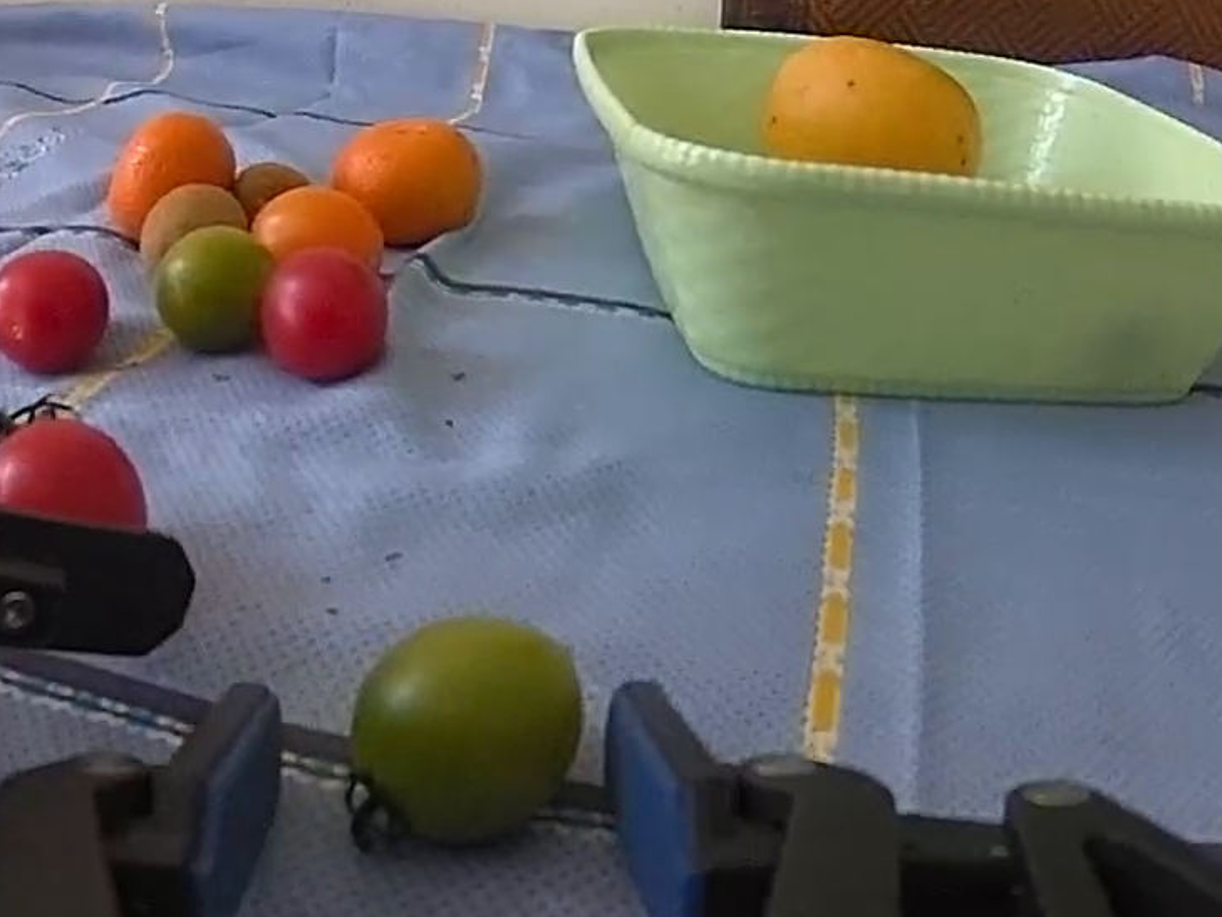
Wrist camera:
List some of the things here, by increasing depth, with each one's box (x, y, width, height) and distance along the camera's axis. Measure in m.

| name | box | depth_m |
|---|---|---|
| green tomato | [352, 617, 231, 228] | 0.138 |
| green tomato | [154, 225, 119, 127] | 0.273 |
| orange fruit | [251, 186, 133, 82] | 0.296 |
| brown round fruit | [139, 183, 109, 87] | 0.305 |
| orange fruit | [761, 37, 221, 139] | 0.309 |
| orange fruit | [107, 112, 128, 124] | 0.326 |
| orange fruit | [332, 119, 149, 127] | 0.332 |

